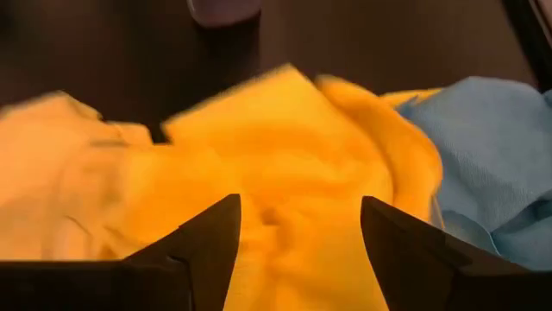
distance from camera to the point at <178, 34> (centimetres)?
about 35.1 centimetres

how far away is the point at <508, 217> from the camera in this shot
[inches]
about 10.0 inches

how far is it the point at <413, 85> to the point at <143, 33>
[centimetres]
about 34.4 centimetres

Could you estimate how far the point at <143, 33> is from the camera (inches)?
about 13.7 inches

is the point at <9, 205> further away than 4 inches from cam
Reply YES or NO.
YES

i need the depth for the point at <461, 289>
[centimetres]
about 5.7 centimetres

